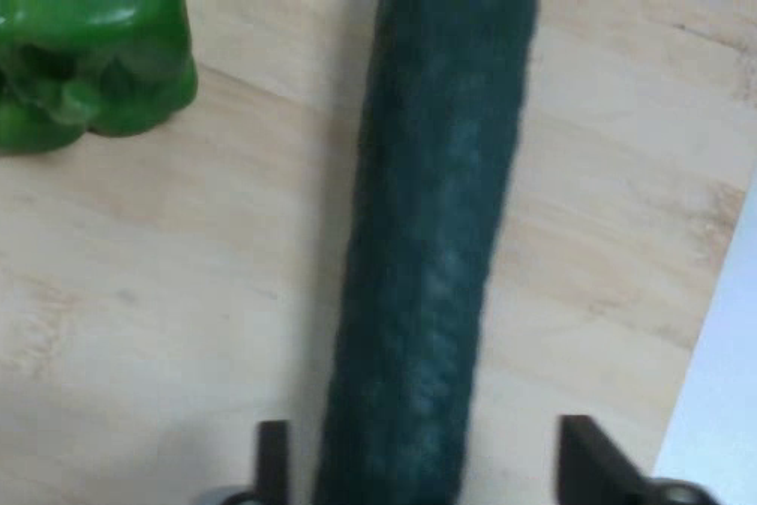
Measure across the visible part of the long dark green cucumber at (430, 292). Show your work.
Actual span ≈ 3.1 cm
Opposite edges: (345, 280), (482, 300)
Span in pixels = √((482 - 345)² + (300 - 280)²) = 138 px
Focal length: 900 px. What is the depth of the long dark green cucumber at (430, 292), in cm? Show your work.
Distance = focal length × actual span / span in pixels = 900 × 3.1 / 138 = 20.2 cm
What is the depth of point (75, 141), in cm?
24.7
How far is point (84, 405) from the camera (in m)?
0.238
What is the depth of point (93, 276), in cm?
24.3
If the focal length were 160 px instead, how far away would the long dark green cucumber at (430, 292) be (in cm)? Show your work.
Distance = focal length × actual span / span in pixels = 160 × 3.1 / 138 = 3.6 cm
